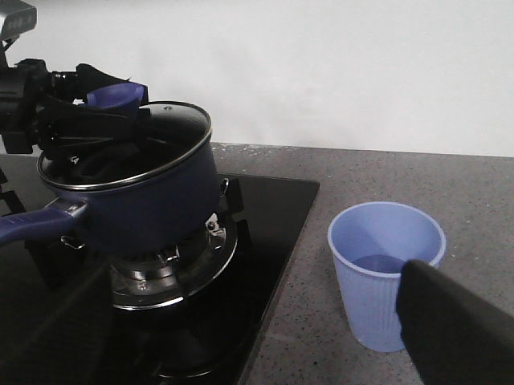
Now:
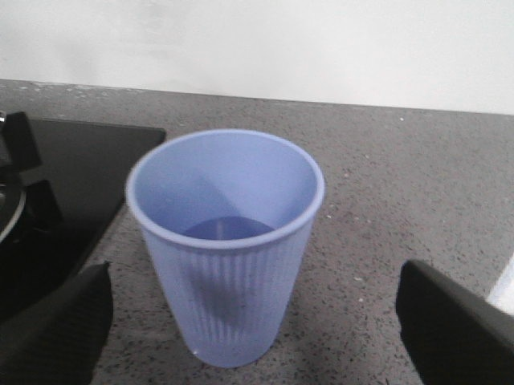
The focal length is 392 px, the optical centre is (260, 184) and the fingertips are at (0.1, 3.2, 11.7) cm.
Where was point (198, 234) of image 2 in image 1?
[361, 265]
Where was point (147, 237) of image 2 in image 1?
[337, 265]
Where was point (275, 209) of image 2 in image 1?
[411, 253]
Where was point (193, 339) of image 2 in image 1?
[360, 330]
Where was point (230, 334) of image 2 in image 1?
[386, 329]
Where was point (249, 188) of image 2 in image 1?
[394, 238]
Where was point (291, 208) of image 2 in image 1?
[422, 254]
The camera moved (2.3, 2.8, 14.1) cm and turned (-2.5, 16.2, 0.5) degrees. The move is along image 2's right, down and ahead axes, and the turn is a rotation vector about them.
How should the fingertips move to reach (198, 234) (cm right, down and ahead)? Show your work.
In image 1: (361, 265)
Lens distortion: small
Corrected for the turn = (361, 265) rotated by (2.5, -16.2, -0.5) degrees = (248, 245)
Shift in x = 248 - 198 = 50 px
Pixels from centre = 248 - 260 = -12 px
Depth = (focal length * move right - pixels from centre * move ahead) / shift = (392 * 2.3 - (-12) * 14.1) / 50 = (901.6 - (-169.2)) / 50 = 1070.8 / 50 = 21.4 cm
Right of the camera = (x - centre x) * depth / focal length = (198 - 260) * 21.4 / 392 = -3.4 cm
Down from the camera = (y - centre y) * depth / focal length = (234 - 184) * 21.4 / 392 = 2.7 cm
Offset = (right, down, depth) - fingertips = (-3.4, 2.7, 21.4) - (0.1, 3.2, 11.7) = (-3.5, -0.5, 9.7) cm
Between the fingers? no
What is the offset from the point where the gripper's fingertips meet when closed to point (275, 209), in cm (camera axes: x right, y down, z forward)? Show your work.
In image 1: (411, 253)
Lens distortion: small
Corrected for the turn = (411, 253) rotated by (2.5, -16.2, -0.5) degrees = (293, 231)
Shift in y = 231 - 209 = 22 px
Pixels from centre = 231 - 184 = 47 px
Depth = (focal length * move down - pixels from centre * move ahead) / shift = (392 * 2.8 - 47 * 14.1) / 22 = (1097.6 - 662.7) / 22 = 434.9 / 22 = 19.8 cm
Right of the camera = (x - centre x) * depth / focal length = (275 - 260) * 19.8 / 392 = 0.8 cm
Down from the camera = (y - centre y) * depth / focal length = (209 - 184) * 19.8 / 392 = 1.3 cm
Offset = (right, down, depth) - fingertips = (0.8, 1.3, 19.8) - (0.1, 3.2, 11.7) = (0.7, -1.9, 8.1) cm
Between the fingers? no
